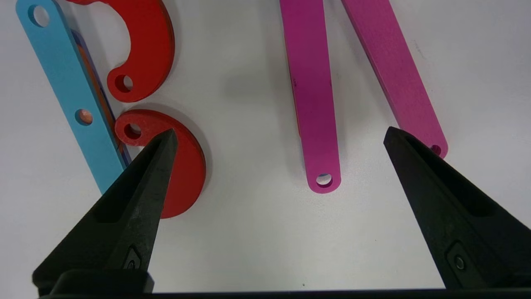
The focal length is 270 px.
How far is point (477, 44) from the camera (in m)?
0.139
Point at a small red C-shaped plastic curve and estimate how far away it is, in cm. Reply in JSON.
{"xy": [146, 67], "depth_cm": 14.1}
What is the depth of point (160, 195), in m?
0.100
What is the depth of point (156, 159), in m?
0.098
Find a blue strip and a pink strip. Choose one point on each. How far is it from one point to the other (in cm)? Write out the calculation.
Blue strip: at (52, 40), depth ≈ 13.2 cm
Pink strip: at (371, 15), depth ≈ 13.0 cm
Difference in the image plane ≈ 15.8 cm
Depth difference = 13.2 − 13.0 = 0.2 cm
Straight-line distance = √(difference in the image plane² + depth difference²) = √(15.8² + 0.2²) = 15.8 cm
